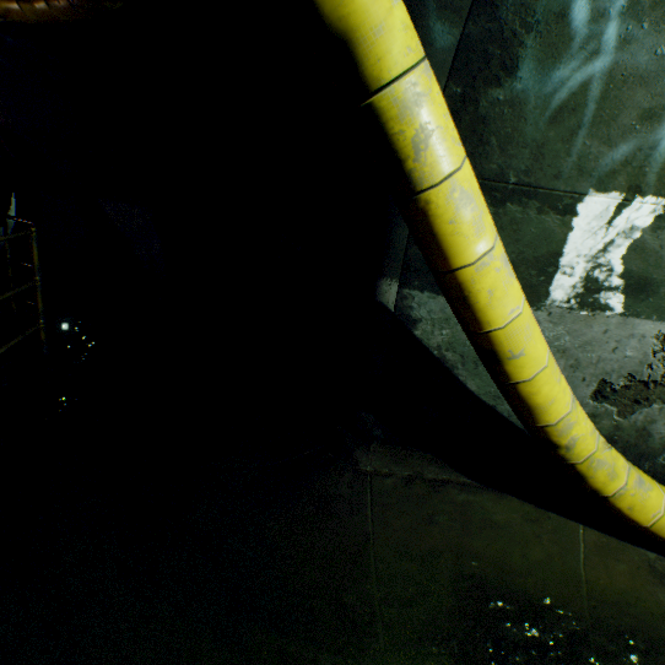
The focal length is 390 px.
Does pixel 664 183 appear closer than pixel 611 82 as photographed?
No

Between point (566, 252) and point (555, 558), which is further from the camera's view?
point (555, 558)

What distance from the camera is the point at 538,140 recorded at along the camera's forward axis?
2.75m

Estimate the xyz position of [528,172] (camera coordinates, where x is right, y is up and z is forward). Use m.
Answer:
(1.51, 1.23, 2.90)

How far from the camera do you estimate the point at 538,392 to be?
2.57 m

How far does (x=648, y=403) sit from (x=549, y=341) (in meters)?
1.03

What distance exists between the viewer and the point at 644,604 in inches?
122

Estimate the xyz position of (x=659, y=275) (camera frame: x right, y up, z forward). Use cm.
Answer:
(266, 47, 304)

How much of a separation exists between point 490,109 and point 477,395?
7.93 feet

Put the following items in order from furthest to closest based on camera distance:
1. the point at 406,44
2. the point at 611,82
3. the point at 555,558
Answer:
1. the point at 555,558
2. the point at 611,82
3. the point at 406,44

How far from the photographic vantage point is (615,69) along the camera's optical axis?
236 cm

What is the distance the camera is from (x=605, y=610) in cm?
305

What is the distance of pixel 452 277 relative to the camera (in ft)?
7.13

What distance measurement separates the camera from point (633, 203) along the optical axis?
9.46 feet

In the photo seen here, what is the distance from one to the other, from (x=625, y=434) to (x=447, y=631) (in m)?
2.32

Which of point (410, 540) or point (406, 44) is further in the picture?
point (410, 540)

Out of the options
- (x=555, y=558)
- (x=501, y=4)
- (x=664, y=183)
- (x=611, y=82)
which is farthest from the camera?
(x=555, y=558)

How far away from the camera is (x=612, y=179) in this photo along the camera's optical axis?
282 cm

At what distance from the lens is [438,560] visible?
3.31 metres

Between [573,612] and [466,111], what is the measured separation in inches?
152

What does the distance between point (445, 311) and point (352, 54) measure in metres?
2.25

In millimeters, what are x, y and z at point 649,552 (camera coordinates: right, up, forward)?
(2778, -1917, 3357)

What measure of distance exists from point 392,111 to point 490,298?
1.13 metres
